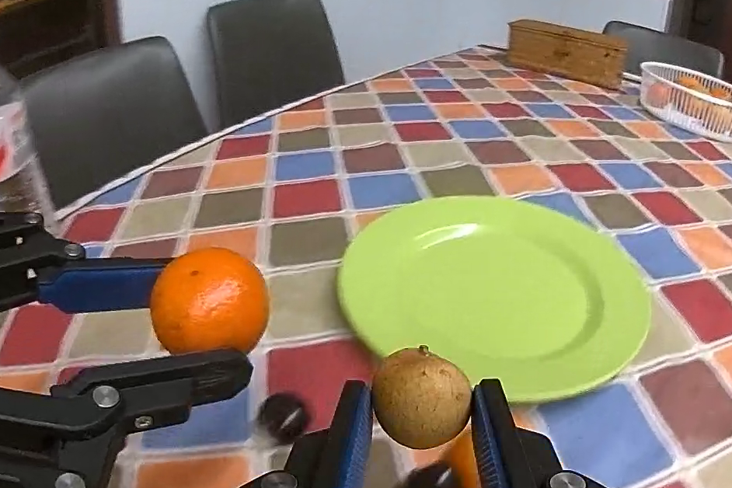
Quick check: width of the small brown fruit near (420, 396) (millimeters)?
25 mm
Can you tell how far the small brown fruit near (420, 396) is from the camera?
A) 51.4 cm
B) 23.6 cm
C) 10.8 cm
C) 10.8 cm
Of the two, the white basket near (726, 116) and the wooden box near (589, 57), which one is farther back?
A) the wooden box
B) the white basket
A) the wooden box
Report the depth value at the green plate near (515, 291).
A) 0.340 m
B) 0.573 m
A) 0.340 m
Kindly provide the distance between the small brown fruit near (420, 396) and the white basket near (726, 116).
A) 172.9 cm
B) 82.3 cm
B) 82.3 cm
